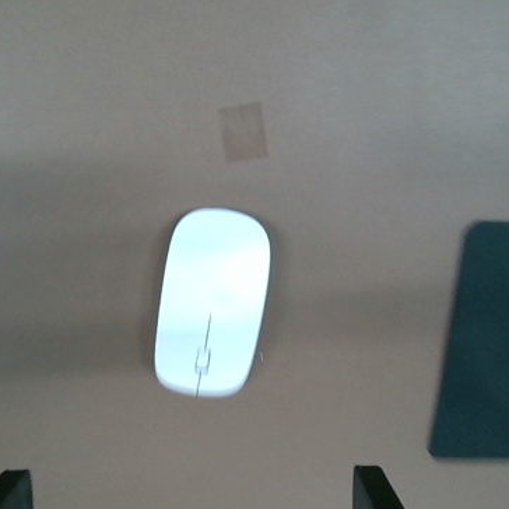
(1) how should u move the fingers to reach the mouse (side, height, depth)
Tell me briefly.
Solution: Roughly 0.1cm to the right, 3.2cm up and 15.5cm forward.
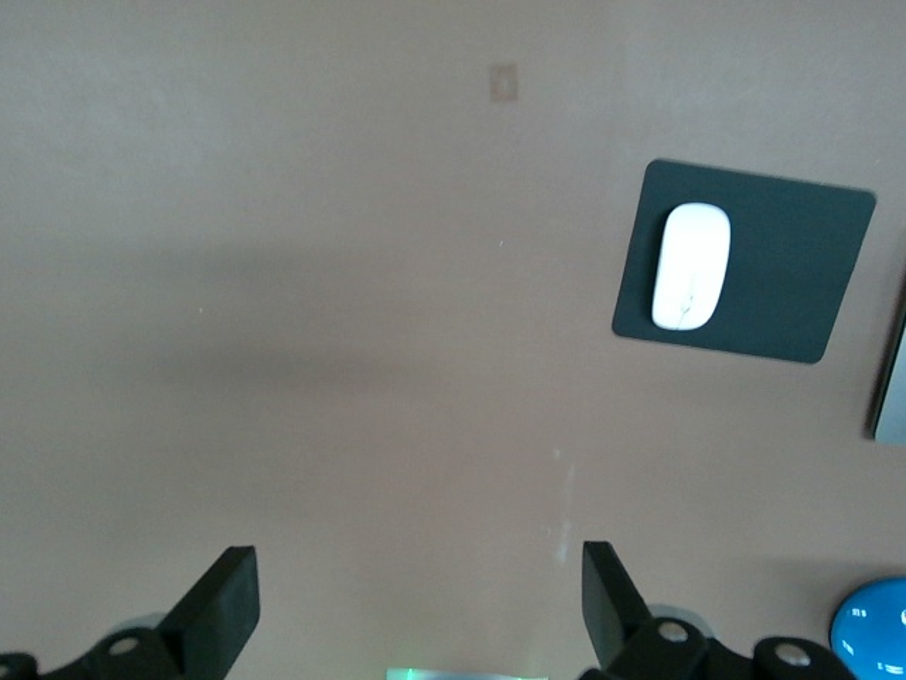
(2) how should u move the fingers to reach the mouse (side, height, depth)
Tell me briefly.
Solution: Roughly 21.4cm to the right, 10.4cm up and 32.7cm forward.
